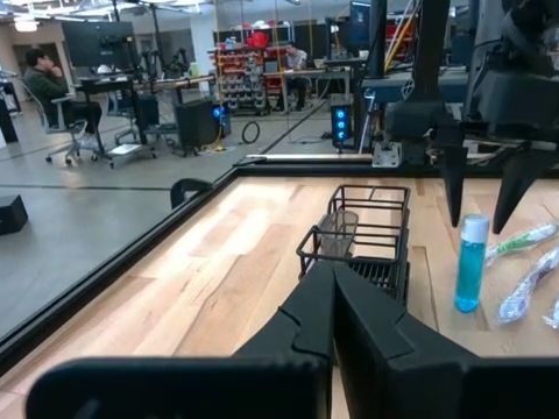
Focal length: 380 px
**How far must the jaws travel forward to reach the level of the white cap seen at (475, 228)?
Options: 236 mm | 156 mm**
236 mm

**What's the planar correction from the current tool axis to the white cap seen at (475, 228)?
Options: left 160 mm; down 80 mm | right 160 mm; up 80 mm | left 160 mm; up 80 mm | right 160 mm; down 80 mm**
right 160 mm; down 80 mm

